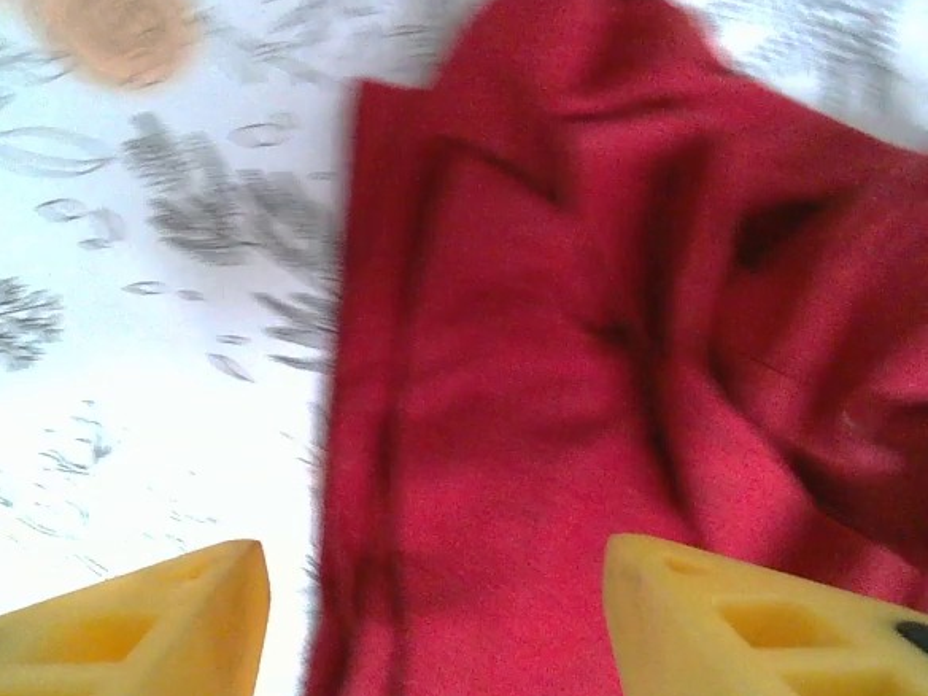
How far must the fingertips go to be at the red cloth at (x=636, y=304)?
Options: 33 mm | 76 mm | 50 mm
76 mm

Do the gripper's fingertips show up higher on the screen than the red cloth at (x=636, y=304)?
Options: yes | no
no

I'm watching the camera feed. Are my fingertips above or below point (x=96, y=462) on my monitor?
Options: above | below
below

